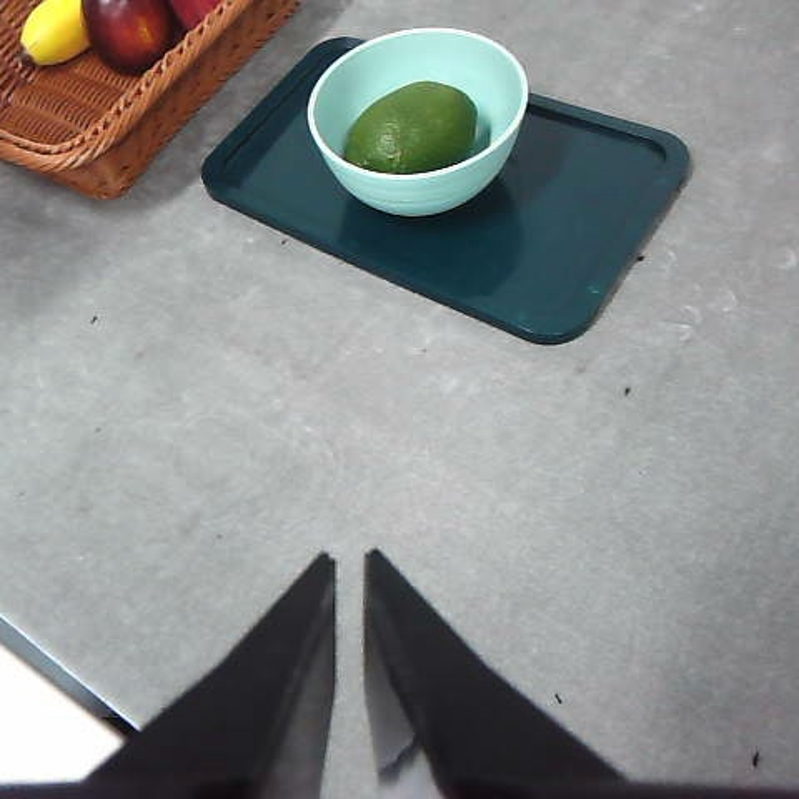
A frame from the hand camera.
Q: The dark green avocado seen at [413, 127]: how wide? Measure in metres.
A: Around 0.068 m, I'd say.
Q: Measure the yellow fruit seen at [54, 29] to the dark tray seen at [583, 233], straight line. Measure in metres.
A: It comes to 0.385 m.
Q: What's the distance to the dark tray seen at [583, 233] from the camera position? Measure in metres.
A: Close to 0.419 m.
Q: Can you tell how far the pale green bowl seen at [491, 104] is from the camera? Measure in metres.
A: The camera is 0.428 m from the pale green bowl seen at [491, 104].
